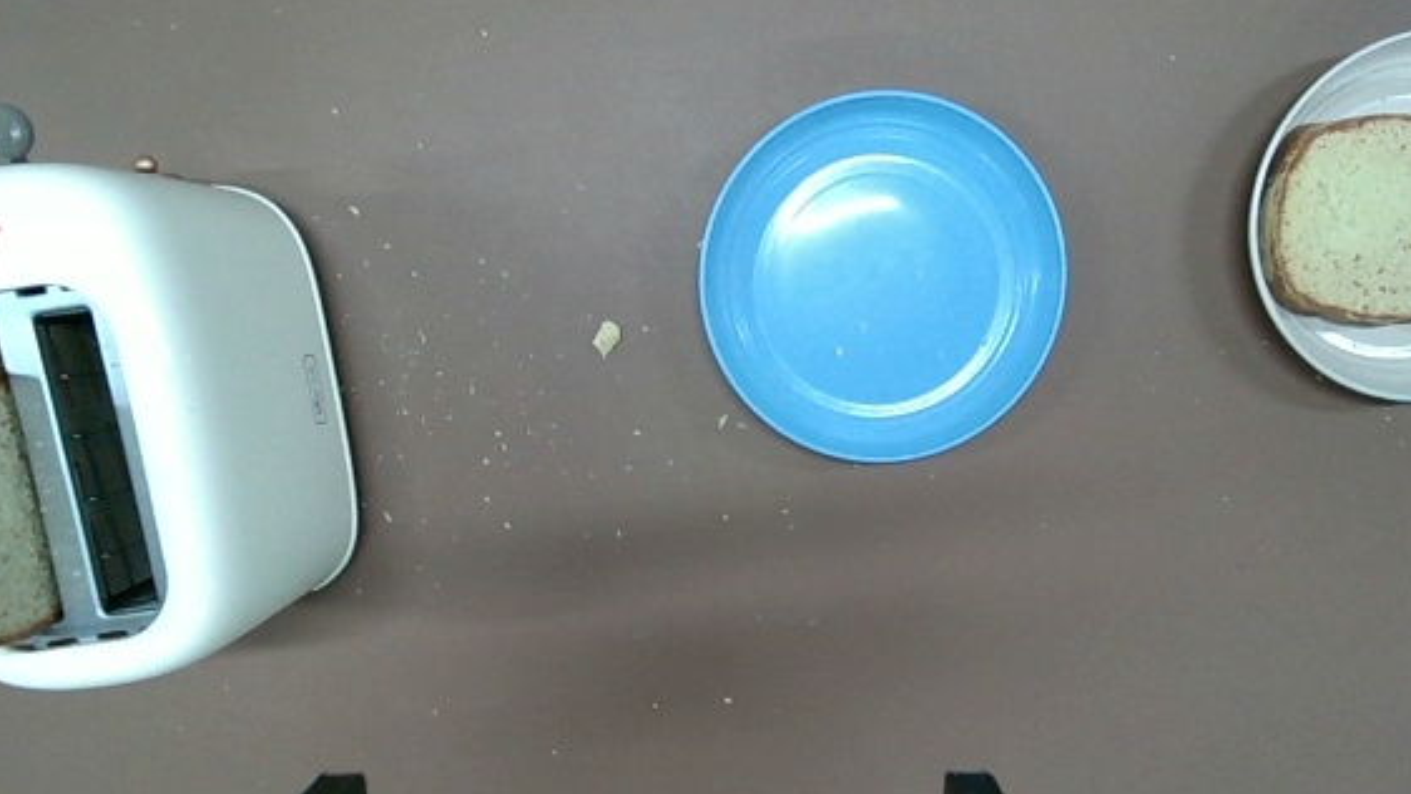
Estimate depth: the toaster. Tell me briefly. The distance from the camera to the toaster is 39.4 cm.
i need the depth for the slice at x=1392, y=212
Tell me briefly. The slice at x=1392, y=212 has a depth from the camera of 52.3 cm.
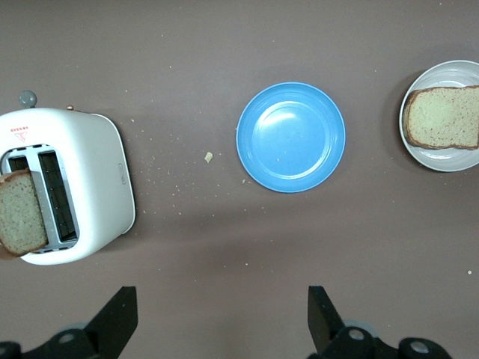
Estimate depth: the slice at x=441, y=115. Tell me briefly. The distance from the camera to the slice at x=441, y=115 is 52.4 cm.
i need the depth for the toaster
Tell me briefly. The toaster has a depth from the camera of 39.3 cm.
